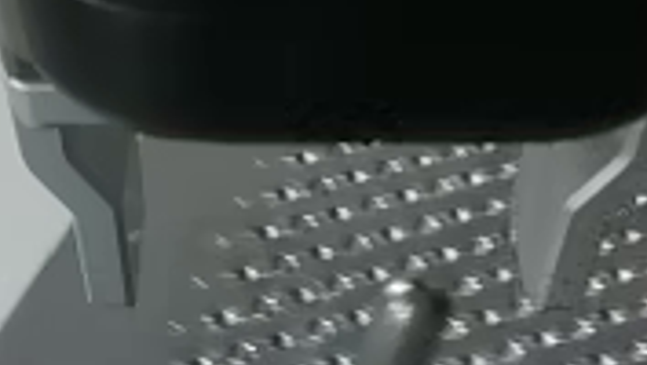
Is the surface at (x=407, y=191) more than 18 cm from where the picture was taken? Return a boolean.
True
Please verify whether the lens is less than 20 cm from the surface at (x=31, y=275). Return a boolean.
False
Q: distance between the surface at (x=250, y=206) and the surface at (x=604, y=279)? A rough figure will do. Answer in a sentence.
The direct distance between the surface at (x=250, y=206) and the surface at (x=604, y=279) works out to 13 cm.
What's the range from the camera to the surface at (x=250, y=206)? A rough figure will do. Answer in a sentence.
The surface at (x=250, y=206) has a depth from the camera of 39 cm.
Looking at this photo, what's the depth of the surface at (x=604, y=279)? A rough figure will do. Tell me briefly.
The camera depth at the surface at (x=604, y=279) is 40 cm.
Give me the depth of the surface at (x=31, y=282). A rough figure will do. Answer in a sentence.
From the viewpoint of this photo, the surface at (x=31, y=282) is 35 cm away.
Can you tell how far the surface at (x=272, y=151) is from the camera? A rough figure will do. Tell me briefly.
The surface at (x=272, y=151) is at a depth of 41 cm.
